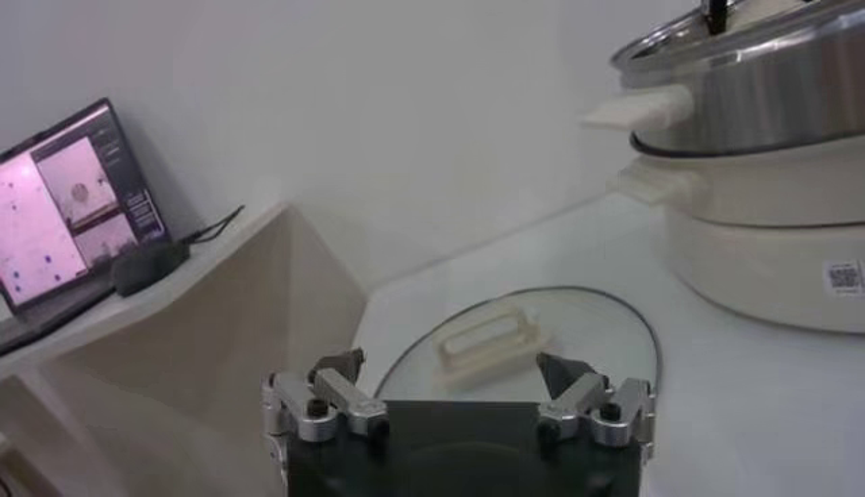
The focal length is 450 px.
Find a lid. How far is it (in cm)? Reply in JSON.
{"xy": [469, 361], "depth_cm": 41.1}
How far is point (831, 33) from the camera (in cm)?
22.1
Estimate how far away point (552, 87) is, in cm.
64.3
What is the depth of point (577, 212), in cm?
67.8
